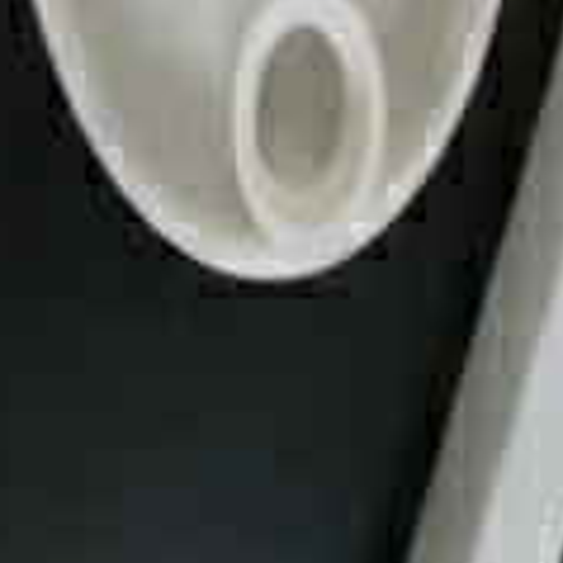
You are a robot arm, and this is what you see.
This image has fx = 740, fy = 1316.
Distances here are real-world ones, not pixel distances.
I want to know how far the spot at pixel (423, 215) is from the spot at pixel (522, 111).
2.9 centimetres.

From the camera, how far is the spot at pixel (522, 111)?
19.2 centimetres.

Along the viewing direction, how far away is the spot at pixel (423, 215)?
19.3 centimetres.

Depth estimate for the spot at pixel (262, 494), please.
19.7 centimetres.

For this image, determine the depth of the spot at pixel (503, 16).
18.8 centimetres.

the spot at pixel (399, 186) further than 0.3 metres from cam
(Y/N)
N.

